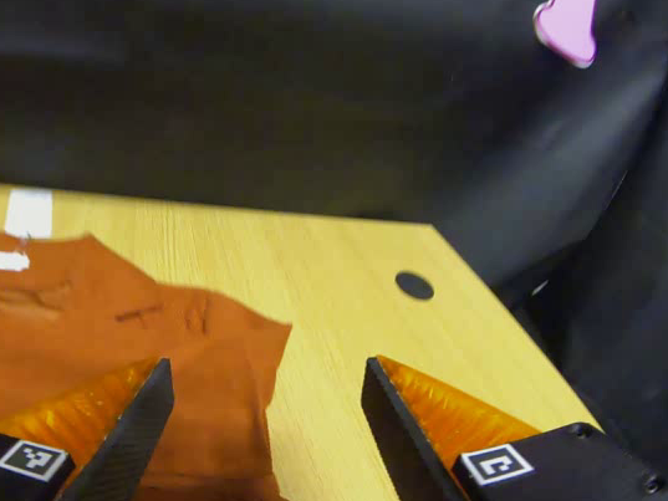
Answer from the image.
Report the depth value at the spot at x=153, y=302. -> Seen from the camera, the spot at x=153, y=302 lies at a depth of 31 centimetres.
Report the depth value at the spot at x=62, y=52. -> Seen from the camera, the spot at x=62, y=52 lies at a depth of 23 centimetres.
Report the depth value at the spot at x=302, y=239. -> Seen from the camera, the spot at x=302, y=239 lies at a depth of 48 centimetres.
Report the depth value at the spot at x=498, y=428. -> Seen from the camera, the spot at x=498, y=428 lies at a depth of 10 centimetres.
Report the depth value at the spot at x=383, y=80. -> Seen from the camera, the spot at x=383, y=80 lies at a depth of 38 centimetres.
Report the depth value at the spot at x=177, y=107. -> Seen from the camera, the spot at x=177, y=107 lies at a depth of 32 centimetres.
